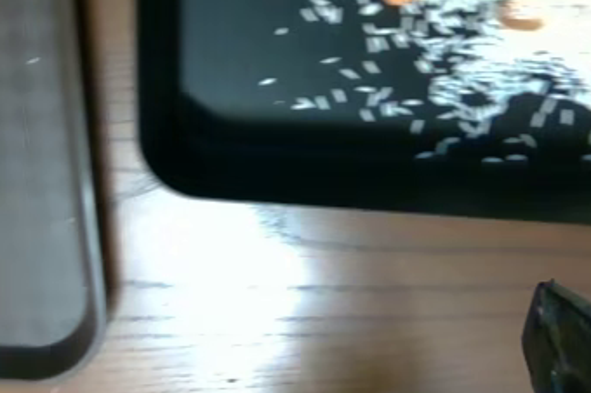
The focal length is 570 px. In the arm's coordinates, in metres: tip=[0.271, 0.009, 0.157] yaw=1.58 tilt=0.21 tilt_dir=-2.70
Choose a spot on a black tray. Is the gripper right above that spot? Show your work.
Black tray: pixel (232, 146)
Spot straight below the gripper: (275, 116)
Offset right in the image ≈ -0.019 m
Offset up in the image ≈ -0.015 m
Image right, in the arm's axes = (cos(yaw), sin(yaw)) = (cos(1.58), sin(1.58)) = (-0.009, 1.000)
Image up, in the arm's axes = (-sin(yaw), cos(yaw)) = (-1.000, -0.009)
Move = offset right · image right + offset up · image up = -0.019 · (-0.009, 1.000) + (-0.015) · (-1.000, -0.009) = (0.015, -0.019) m
New position = tip + move = (0.271, 0.009) + (0.015, -0.019) = (0.286, -0.010) m
Distance to move = √(0.015² + (-0.019)²) = 0.024 m
Lined up (within 0.02 m)? 0.024 ≥ 0.02, so no
